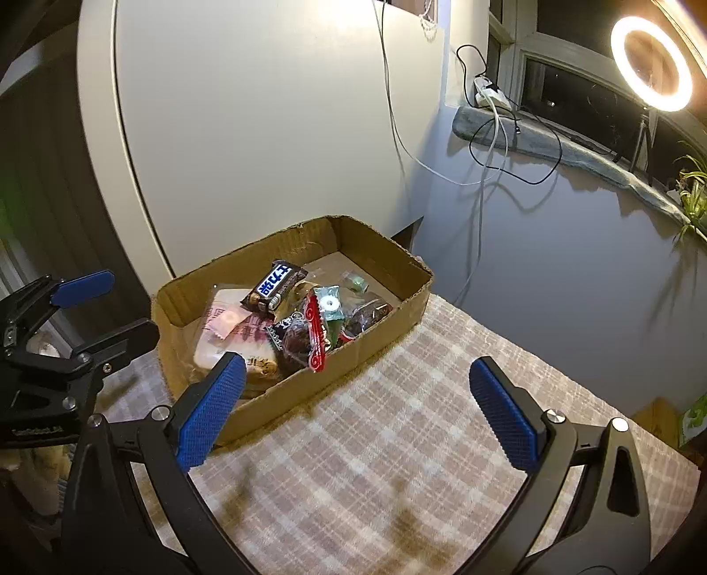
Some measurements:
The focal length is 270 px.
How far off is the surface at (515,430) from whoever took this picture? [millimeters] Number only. 64
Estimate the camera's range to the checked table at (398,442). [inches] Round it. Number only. 8
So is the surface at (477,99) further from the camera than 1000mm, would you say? no
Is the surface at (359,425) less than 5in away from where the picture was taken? no
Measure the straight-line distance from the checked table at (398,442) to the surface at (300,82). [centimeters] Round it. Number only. 42
